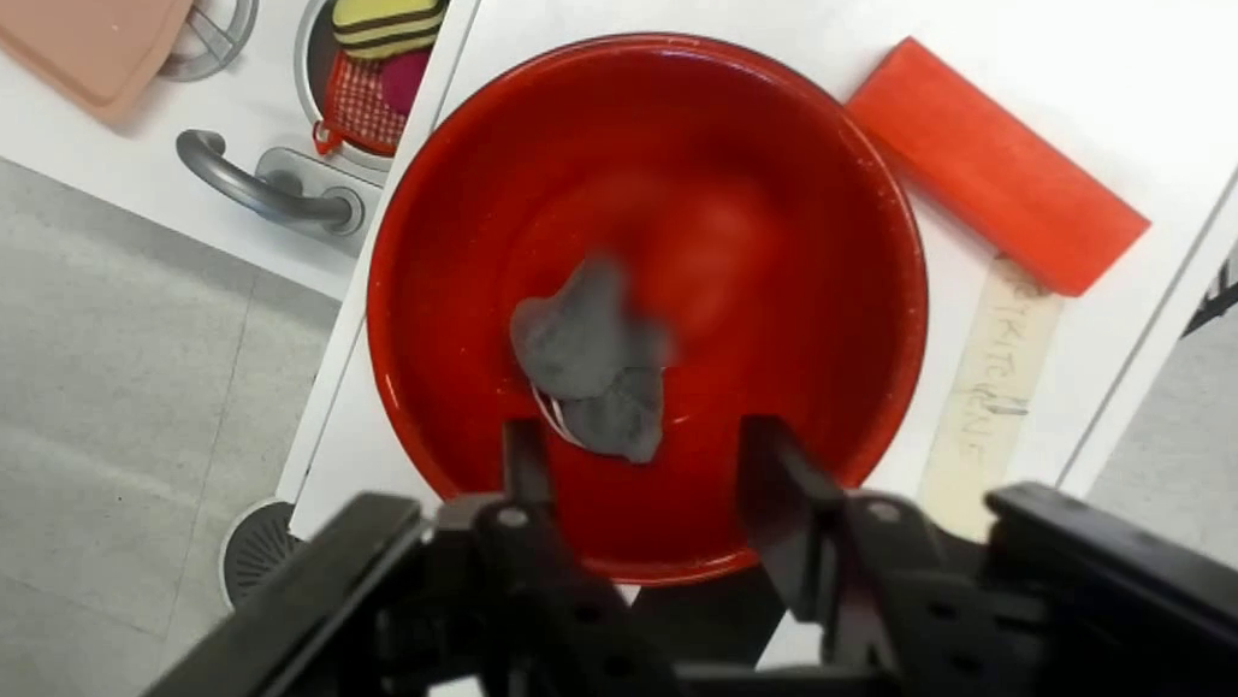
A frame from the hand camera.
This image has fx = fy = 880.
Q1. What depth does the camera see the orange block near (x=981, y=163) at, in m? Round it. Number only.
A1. 0.27

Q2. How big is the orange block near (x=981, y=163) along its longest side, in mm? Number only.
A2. 93

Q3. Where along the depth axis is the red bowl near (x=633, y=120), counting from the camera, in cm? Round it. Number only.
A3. 27

